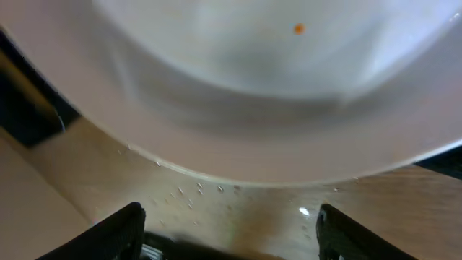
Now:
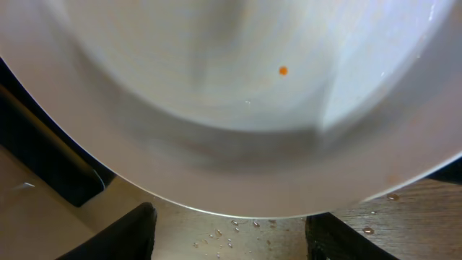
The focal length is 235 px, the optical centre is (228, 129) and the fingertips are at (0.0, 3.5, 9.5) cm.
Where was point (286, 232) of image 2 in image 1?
[248, 199]
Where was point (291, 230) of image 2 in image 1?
[253, 198]
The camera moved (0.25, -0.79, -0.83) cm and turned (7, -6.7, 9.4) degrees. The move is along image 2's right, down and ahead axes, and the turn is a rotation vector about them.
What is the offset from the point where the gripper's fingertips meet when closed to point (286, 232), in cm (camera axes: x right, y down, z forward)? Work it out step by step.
In image 1: (248, 199)
Lens distortion: small
Corrected for the turn = (248, 199) rotated by (-7, 6.7, -9.4) degrees = (292, 226)
Parallax in x = 292 - 286 = 6 px, too small to triangulate
Depth by eye: about 18.2 cm
Right of the camera = (x - centre x) * depth / focal length = (286 - 228) * 18.2 / 235 = 4.5 cm
Down from the camera = (y - centre y) * depth / focal length = (232 - 129) * 18.2 / 235 = 8.0 cm
From the fingertips = (right, down, depth) - fingertips = (4.5, 8.0, 18.2) - (0.0, 3.5, 9.5) = (4.5, 4.5, 8.7) cm
Between the fingers? no
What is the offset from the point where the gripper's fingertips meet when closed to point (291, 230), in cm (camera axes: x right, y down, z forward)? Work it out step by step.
In image 1: (253, 198)
Lens distortion: small
Corrected for the turn = (253, 198) rotated by (-7, 6.7, -9.4) degrees = (297, 225)
Parallax in x = 297 - 291 = 6 px, too small to triangulate
Depth by eye: about 17.8 cm
Right of the camera: about 4.8 cm
Down from the camera: about 7.8 cm
From the fingertips = (right, down, depth) - fingertips = (4.8, 7.8, 17.8) - (0.0, 3.5, 9.5) = (4.8, 4.3, 8.3) cm
Between the fingers? no
